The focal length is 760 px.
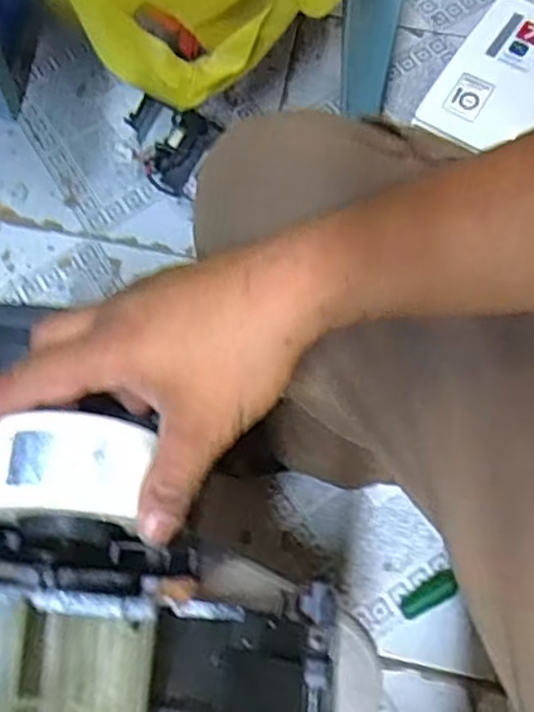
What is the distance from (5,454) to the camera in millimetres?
358

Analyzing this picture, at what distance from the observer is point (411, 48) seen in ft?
3.456

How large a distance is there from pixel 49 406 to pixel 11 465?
0.030 m

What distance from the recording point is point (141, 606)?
31.8cm

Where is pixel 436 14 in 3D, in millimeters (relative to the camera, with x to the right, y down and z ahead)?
(248, -499, 1067)

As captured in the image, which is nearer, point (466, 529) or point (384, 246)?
point (384, 246)

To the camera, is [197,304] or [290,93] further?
[290,93]

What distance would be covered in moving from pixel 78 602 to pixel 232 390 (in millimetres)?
104

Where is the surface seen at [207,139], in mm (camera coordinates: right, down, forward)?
(-70, -255, 866)

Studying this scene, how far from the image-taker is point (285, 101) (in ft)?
3.349

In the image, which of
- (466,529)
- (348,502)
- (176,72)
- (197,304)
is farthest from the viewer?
(348,502)

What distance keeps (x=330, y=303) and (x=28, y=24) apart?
0.873m

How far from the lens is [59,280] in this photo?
0.951 m

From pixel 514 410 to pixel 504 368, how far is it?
2.0cm

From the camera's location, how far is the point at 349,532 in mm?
890

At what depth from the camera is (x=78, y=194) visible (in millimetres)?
981

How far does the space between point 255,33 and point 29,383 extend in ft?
1.344

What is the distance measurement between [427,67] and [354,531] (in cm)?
63.1

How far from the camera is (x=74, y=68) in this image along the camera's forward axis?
1023 mm

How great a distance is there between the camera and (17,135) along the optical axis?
0.999 m

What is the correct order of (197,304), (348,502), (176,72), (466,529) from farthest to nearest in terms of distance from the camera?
(348,502) → (176,72) → (466,529) → (197,304)

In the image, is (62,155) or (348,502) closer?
(348,502)

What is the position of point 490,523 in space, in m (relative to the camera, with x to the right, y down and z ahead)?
(0.104, 0.076, 0.375)
